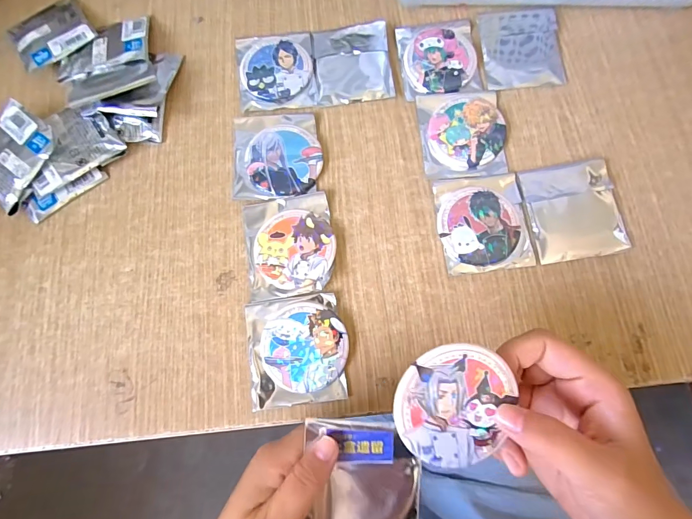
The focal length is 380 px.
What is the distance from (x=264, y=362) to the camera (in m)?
0.274

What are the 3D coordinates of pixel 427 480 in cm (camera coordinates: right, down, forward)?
(8.0, 21.7, 36.8)

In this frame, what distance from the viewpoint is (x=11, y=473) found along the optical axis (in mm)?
923

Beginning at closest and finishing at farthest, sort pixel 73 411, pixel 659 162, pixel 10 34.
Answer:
pixel 73 411 < pixel 659 162 < pixel 10 34

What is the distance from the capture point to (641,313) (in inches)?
11.09

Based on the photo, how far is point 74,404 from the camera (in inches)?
10.78

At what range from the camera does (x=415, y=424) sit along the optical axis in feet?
0.606

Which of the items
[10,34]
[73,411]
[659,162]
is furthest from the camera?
[10,34]

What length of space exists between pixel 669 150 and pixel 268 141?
1.103 ft

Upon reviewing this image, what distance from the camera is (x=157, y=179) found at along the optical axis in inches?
12.45

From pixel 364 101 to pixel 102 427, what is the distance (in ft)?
1.078

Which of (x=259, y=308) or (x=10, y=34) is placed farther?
(x=10, y=34)

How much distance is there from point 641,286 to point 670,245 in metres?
0.043

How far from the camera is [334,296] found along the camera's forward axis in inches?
11.25

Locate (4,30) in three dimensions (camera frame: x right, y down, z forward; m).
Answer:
(-0.324, -0.217, 0.355)

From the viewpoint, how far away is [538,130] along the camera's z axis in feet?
1.056

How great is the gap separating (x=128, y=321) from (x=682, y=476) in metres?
1.225

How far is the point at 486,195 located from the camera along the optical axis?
29.9 cm

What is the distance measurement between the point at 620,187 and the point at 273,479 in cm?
33.4

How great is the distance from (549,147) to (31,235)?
436mm

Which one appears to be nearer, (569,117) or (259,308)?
(259,308)

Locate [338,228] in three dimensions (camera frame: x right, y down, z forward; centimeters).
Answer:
(-0.6, -2.5, 30.2)
